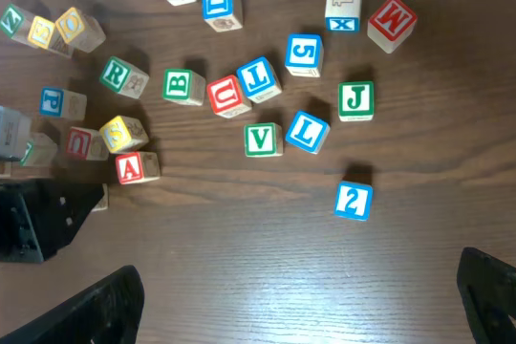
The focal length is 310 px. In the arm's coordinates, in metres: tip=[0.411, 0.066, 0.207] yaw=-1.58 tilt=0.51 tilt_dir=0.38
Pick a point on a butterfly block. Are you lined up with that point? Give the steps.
Butterfly block: at (354, 195)
Where the gripper would land: (335, 214)
Offset right in the image ≈ 0.017 m
Offset up in the image ≈ 0.021 m
Image right, in the arm's axes = (cos(yaw), sin(yaw)) = (cos(-1.58), sin(-1.58)) = (-0.009, -1.000)
Image up, in the arm's axes = (-sin(yaw), cos(yaw)) = (1.000, -0.009)
Move = offset right × image right + offset up × image up = 0.017 × (-0.009, -1.000) + 0.021 × (1.000, -0.009) = (0.021, -0.017) m
Goal = tip + move = (0.411, 0.066) + (0.021, -0.017) = (0.432, 0.049) m
Distance to move = √(0.021² + (-0.017)²) = 0.027 m
Lined up (within 0.02 m)? 0.027 ≥ 0.02, so no
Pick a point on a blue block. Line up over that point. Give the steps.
Blue block: at (52, 95)
Where the gripper would land: (335, 214)
Offset right in the image ≈ -0.308 m
Offset up in the image ≈ 0.125 m
Image right, in the arm's axes = (cos(yaw), sin(yaw)) = (cos(-1.58), sin(-1.58)) = (-0.009, -1.000)
Image up, in the arm's axes = (-sin(yaw), cos(yaw)) = (1.000, -0.009)
Move = offset right × image right + offset up × image up = -0.308 × (-0.009, -1.000) + 0.125 × (1.000, -0.009) = (0.128, 0.307) m
Goal = tip + move = (0.411, 0.066) + (0.128, 0.307) = (0.539, 0.373) m
Distance to move = √(0.128² + 0.307²) = 0.333 m
Lined up to begin with (within 0.02 m)? 0.333 ≥ 0.02, so no
